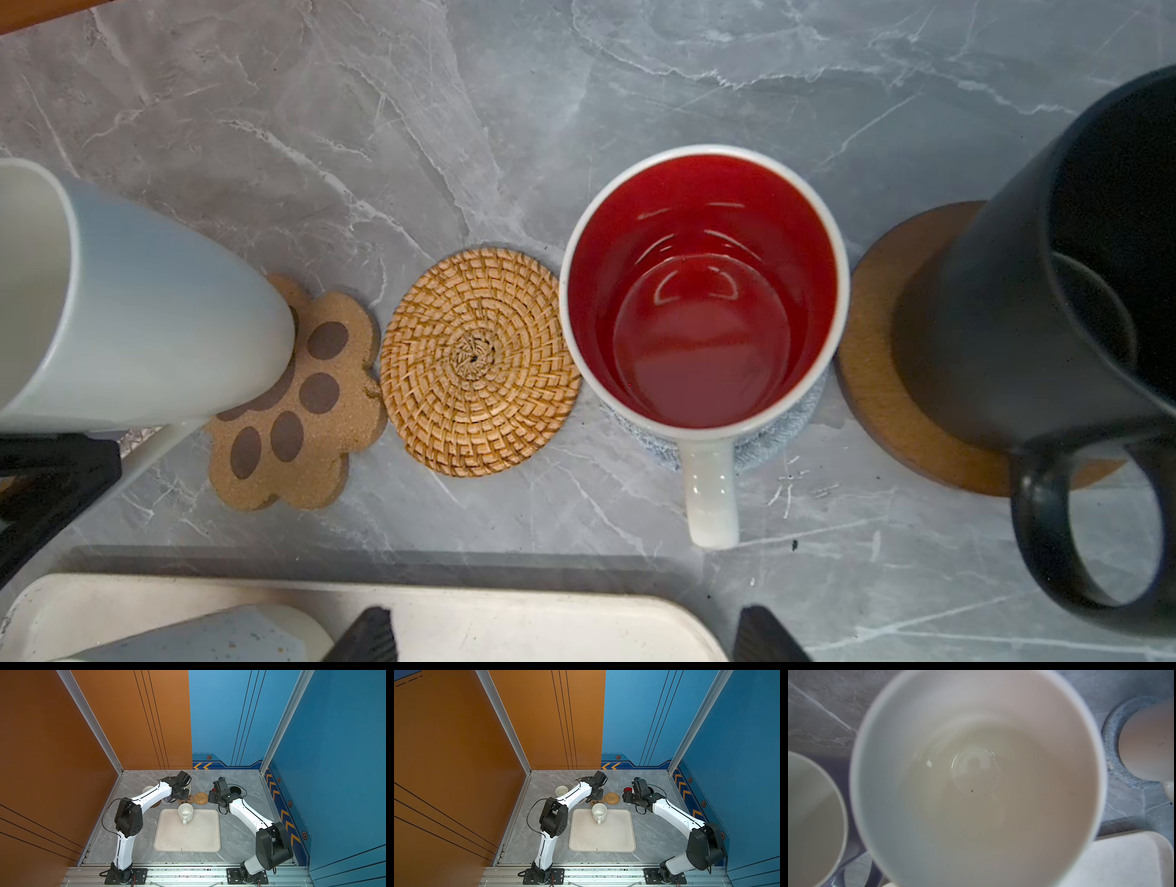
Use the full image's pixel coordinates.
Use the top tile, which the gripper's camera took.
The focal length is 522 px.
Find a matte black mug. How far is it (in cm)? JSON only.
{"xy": [1135, 271], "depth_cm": 17.7}
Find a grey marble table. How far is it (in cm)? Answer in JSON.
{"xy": [651, 47], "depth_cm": 27.8}
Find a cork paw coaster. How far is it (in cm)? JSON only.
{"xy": [298, 409], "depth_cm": 27.4}
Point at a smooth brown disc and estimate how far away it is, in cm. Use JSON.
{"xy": [886, 384], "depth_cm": 20.6}
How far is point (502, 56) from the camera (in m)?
0.300
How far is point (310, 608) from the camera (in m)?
0.248
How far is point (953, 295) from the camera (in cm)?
16.0
